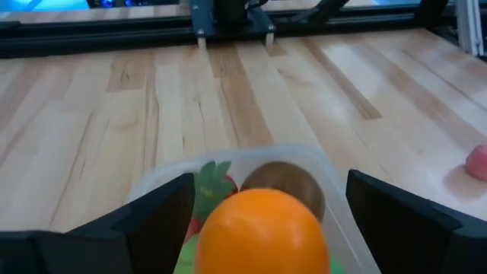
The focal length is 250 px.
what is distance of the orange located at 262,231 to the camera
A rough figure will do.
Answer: 8cm
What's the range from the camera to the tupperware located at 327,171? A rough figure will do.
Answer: 22cm
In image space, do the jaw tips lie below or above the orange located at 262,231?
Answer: above
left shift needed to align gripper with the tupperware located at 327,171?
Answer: no
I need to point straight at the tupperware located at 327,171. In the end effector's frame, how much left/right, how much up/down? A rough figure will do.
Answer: right by 6cm / down by 5cm
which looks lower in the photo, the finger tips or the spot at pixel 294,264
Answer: the spot at pixel 294,264
